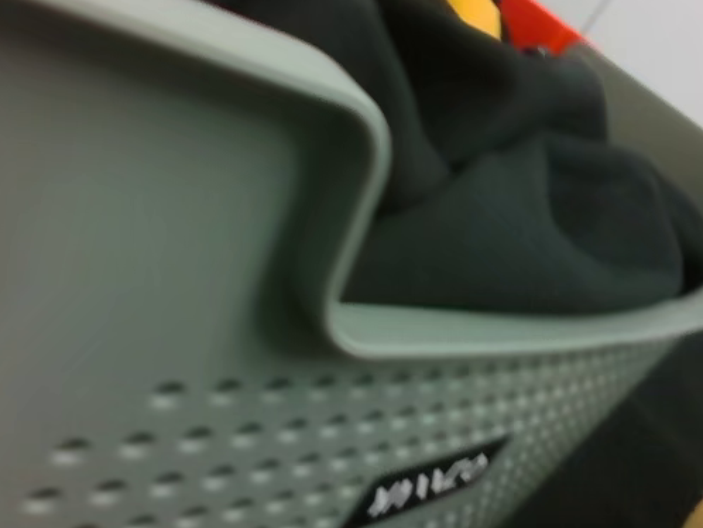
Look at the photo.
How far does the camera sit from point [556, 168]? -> 20.6 cm
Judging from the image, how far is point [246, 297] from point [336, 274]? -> 1.3 cm
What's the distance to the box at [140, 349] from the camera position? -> 10.8 cm
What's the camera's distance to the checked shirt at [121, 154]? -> not in view
